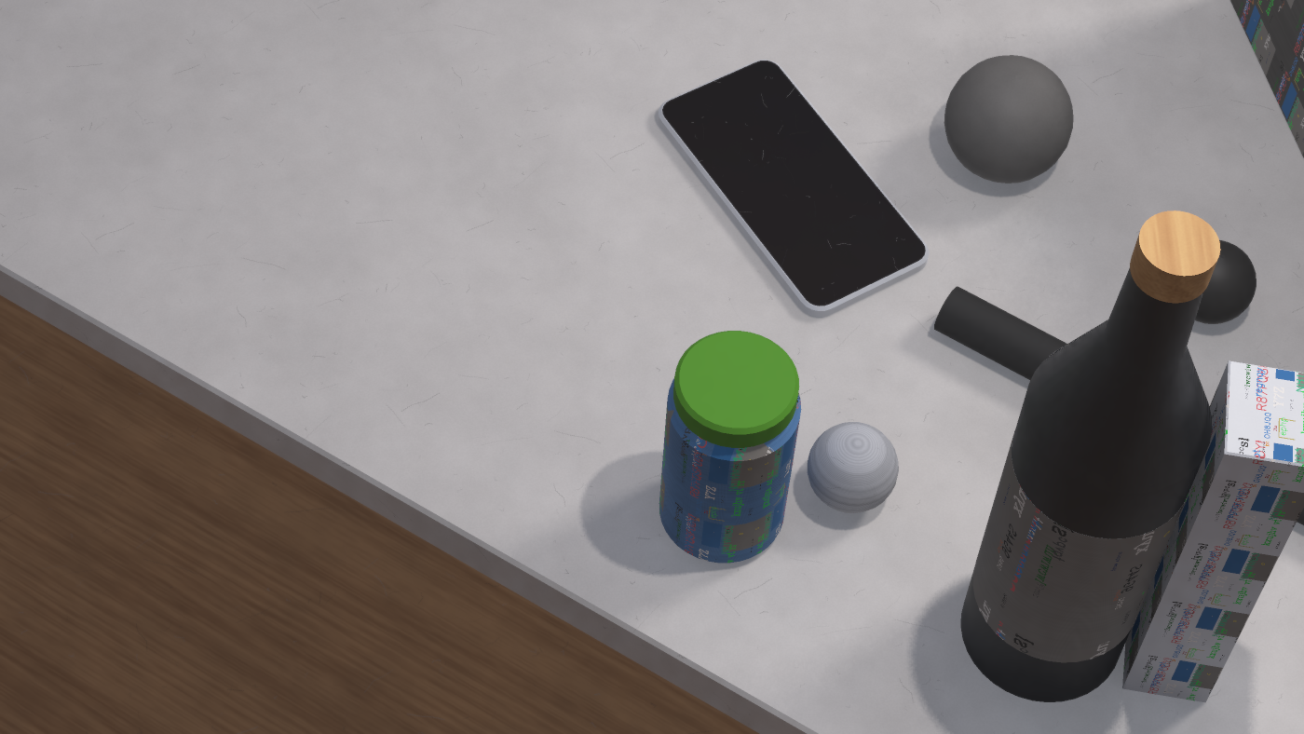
1. distance camera the phone located at (793, 187)
In cm, please. Just the number.
128.4
2. Let me check the distance from the jar located at (728, 446) to the ball located at (1009, 119). In cm, please. Just the number.
27.7
3. depth from camera for the bottle located at (1095, 479)
In cm, please. Just the number.
97.6
4. Distance of the surface at (1124, 673) relative to the surface at (426, 535)? In cm, please. Just the number.
33.9
5. What is the depth value of the jar located at (728, 446)? In cm, please. Just the number.
107.8
6. Depth comparison between the ball located at (1009, 119) and the surface at (1141, 563): which is farther?
ball located at (1009, 119)
7. From the phone located at (793, 187), how far is the bottle located at (1095, 479)? In cm, please. Just the number.
35.3
8. Estimate the distance from the camera to the surface at (755, 546). In cm, please. Just the number.
115.4
